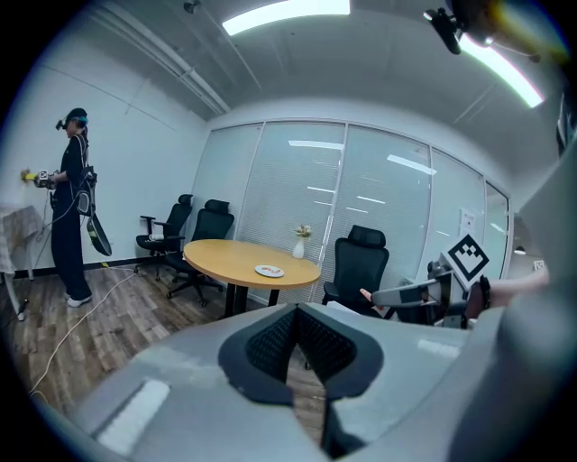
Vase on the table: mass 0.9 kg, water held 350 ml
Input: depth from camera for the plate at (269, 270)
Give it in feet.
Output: 2.3 feet
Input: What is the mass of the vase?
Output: 0.9 kg
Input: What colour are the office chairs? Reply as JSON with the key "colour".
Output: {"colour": "black"}
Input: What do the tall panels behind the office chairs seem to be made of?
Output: Glass
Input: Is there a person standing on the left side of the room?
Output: Yes, there is.
